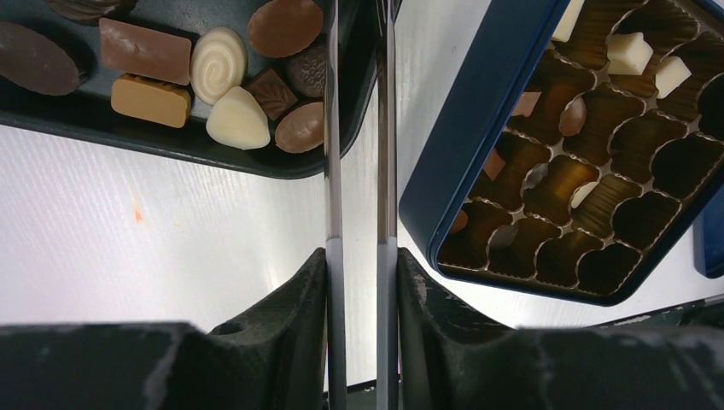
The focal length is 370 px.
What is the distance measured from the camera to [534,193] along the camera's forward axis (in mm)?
251

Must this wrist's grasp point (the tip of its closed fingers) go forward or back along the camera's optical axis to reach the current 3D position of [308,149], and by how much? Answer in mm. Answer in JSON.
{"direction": "forward", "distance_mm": 56}

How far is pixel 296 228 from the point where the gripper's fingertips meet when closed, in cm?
10.8

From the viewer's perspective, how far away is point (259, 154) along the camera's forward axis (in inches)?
7.82

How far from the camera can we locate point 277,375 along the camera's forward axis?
0.169ft

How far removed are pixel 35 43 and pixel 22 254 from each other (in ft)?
0.414

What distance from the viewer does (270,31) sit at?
0.172m

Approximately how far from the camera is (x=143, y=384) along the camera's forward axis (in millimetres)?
31

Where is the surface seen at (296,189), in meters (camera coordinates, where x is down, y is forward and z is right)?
(-0.011, 0.233, -0.045)

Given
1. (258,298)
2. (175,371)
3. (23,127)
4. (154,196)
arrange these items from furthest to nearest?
(258,298)
(154,196)
(23,127)
(175,371)

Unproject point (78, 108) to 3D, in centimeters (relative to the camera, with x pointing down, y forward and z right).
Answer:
(-4.6, 17.1, -13.6)

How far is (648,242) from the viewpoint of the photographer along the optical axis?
0.266 m

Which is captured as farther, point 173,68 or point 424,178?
point 424,178

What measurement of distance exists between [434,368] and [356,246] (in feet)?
0.701

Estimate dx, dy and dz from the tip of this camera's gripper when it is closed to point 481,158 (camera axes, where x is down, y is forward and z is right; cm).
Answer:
(-4.3, 3.8, 6.0)

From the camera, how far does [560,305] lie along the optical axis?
358mm

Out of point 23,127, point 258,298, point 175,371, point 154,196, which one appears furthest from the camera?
point 258,298

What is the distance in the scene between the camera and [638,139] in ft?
0.803

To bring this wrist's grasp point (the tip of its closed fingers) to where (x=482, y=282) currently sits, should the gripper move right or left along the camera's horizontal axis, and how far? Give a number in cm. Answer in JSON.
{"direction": "right", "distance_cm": 7.5}

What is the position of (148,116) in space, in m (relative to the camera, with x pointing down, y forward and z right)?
(-0.044, 0.178, -0.106)

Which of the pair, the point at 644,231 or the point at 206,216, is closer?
the point at 206,216

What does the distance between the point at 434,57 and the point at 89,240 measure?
0.755 feet

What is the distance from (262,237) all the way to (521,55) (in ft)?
0.600

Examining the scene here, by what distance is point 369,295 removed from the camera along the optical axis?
292 mm

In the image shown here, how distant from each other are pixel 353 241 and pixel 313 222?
3.3cm

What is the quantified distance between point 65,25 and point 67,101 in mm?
33

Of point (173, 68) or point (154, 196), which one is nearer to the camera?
point (173, 68)
